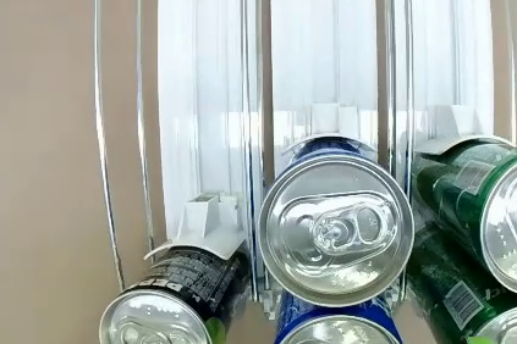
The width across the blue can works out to 5 centimeters.
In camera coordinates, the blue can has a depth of 14 centimeters.
